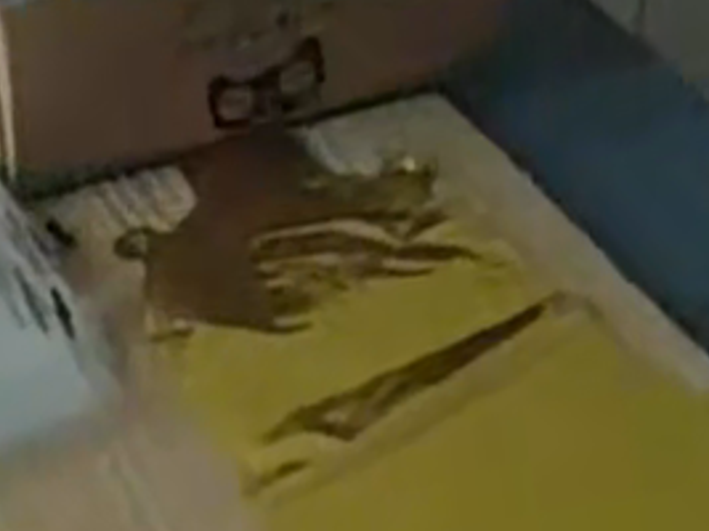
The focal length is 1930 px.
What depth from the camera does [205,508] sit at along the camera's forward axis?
0.497 meters

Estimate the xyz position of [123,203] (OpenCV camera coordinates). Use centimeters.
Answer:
(-7.1, -1.9, 59.5)

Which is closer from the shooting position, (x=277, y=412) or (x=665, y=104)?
(x=277, y=412)

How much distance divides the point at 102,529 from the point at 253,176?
0.511 feet

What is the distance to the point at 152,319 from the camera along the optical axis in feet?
1.806

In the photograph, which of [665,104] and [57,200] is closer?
[57,200]

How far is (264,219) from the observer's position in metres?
0.594

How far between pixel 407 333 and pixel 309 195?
7.5 centimetres

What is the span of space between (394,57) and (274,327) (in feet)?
0.407

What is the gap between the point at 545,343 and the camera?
0.544 meters

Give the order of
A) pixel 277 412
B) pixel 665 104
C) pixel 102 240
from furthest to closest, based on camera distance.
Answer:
pixel 665 104, pixel 102 240, pixel 277 412

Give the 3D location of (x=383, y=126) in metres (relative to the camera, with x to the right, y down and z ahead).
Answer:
(0.009, -0.045, 0.632)

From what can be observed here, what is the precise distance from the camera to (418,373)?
1.766ft

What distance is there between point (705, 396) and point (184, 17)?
0.662ft

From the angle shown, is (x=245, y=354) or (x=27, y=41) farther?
(x=27, y=41)

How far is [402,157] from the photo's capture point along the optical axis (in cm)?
62.0

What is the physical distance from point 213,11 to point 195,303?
0.350ft

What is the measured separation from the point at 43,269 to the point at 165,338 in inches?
1.69

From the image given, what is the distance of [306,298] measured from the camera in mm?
561

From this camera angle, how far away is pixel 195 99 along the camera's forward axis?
613mm

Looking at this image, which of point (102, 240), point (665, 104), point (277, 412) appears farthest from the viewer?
point (665, 104)

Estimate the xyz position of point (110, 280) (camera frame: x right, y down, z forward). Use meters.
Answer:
(-0.071, 0.004, 0.564)

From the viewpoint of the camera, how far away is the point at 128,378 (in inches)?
20.89
